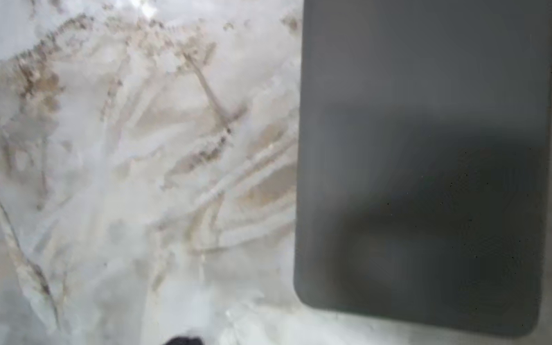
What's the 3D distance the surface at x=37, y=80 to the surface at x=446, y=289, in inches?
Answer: approx. 7.4 in
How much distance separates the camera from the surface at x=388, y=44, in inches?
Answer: approx. 4.4 in
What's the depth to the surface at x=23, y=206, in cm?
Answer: approx. 22.3 cm
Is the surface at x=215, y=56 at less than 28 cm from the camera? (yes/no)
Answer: yes
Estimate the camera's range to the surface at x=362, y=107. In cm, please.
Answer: approx. 11.9 cm
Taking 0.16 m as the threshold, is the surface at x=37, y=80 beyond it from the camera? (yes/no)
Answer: yes
